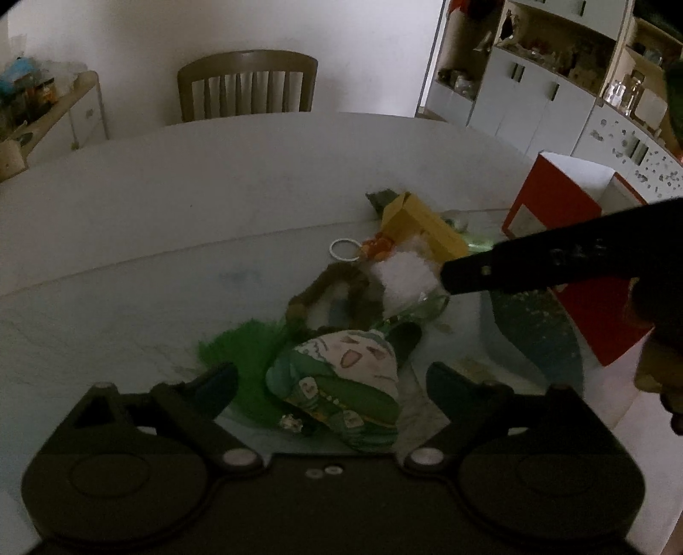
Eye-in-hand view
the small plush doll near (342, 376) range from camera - 5.7 inches.
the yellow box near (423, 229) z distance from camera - 9.0 inches.
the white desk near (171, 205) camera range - 11.0 inches.
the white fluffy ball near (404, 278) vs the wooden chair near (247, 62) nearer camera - The white fluffy ball.
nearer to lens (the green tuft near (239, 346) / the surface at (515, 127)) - The green tuft near (239, 346).
